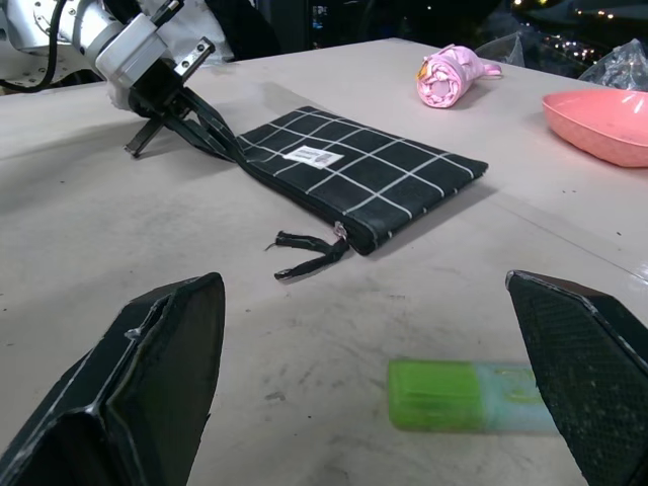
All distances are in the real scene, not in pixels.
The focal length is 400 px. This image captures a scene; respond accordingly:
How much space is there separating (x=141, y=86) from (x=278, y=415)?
276mm

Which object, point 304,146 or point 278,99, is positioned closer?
point 304,146

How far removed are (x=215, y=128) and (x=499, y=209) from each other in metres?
0.24

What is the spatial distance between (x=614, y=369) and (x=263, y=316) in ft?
0.54

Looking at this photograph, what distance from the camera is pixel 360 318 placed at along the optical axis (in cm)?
20.6

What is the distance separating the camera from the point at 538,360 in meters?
0.09

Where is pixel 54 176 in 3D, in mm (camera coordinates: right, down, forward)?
(-223, -57, 334)

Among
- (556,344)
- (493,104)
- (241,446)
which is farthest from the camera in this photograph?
(493,104)

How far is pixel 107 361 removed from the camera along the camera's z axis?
0.06 m

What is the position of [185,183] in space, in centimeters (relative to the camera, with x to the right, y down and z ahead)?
(-10.7, -4.8, 32.2)

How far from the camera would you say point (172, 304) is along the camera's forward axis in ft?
0.24

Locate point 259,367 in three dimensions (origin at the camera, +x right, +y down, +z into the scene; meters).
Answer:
(-0.027, 0.056, 0.182)

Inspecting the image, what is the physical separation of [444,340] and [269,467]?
0.325 feet

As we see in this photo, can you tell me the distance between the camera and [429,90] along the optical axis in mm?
460

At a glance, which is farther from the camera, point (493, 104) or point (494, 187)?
point (493, 104)

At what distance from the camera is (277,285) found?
226 millimetres

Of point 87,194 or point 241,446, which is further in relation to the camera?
point 87,194

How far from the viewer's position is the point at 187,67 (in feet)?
1.08

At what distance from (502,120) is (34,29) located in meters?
0.44

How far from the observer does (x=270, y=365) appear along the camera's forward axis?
183 millimetres

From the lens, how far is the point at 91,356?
61 millimetres

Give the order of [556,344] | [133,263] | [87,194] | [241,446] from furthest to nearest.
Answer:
[87,194], [133,263], [241,446], [556,344]
